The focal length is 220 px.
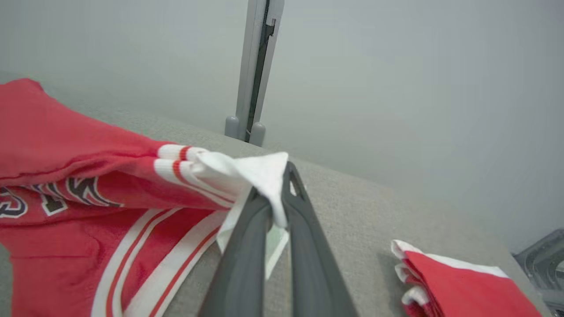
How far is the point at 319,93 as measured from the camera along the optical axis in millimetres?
546

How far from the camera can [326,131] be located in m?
0.600

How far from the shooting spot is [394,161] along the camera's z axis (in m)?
0.604

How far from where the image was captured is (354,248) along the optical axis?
21.9 cm

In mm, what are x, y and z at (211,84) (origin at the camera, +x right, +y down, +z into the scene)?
(-187, -189, 578)

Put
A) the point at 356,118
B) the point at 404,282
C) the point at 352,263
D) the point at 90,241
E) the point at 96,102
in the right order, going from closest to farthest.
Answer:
the point at 90,241, the point at 404,282, the point at 352,263, the point at 96,102, the point at 356,118

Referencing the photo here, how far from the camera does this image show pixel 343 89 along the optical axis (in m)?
0.528

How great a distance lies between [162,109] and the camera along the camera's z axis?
0.642 m

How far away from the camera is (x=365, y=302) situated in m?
0.177

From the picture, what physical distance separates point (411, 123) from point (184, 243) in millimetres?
567

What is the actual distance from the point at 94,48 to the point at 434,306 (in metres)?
0.860

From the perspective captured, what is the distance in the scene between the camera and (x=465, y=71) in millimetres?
455

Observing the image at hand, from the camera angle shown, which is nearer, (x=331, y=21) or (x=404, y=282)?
(x=404, y=282)

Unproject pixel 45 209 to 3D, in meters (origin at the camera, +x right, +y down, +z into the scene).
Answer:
(-0.164, 0.039, 0.141)

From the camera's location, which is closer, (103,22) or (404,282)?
(404,282)

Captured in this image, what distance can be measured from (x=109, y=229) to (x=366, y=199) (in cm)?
28.7

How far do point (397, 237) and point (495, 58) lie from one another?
18.43 inches
